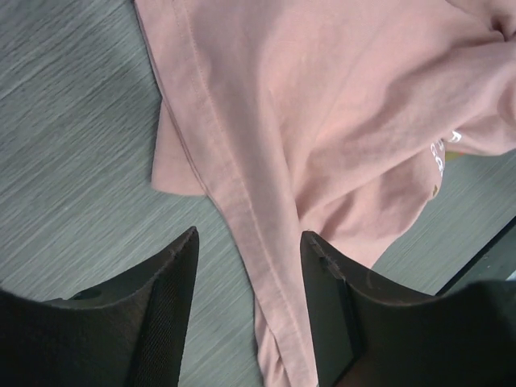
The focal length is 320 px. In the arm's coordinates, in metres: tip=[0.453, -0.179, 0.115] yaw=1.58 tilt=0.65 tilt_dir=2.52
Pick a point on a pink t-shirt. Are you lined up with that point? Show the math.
Pink t-shirt: pixel (322, 105)
Spot straight below the gripper: (201, 180)
Offset right in the image: about 0.071 m
Offset up in the image: about 0.051 m
Image right, in the arm's axes = (cos(yaw), sin(yaw)) = (cos(1.58), sin(1.58)) = (-0.009, 1.000)
Image up, in the arm's axes = (-sin(yaw), cos(yaw)) = (-1.000, -0.009)
Move = offset right * image right + offset up * image up = 0.071 * (-0.009, 1.000) + 0.051 * (-1.000, -0.009) = (-0.052, 0.071) m
Target = tip + move = (0.453, -0.179) + (-0.052, 0.071) = (0.401, -0.108) m
Distance to move = sqrt((-0.052)^2 + 0.071^2) = 0.088 m
Lined up (within 0.02 m)? 0.088 >= 0.02, so no
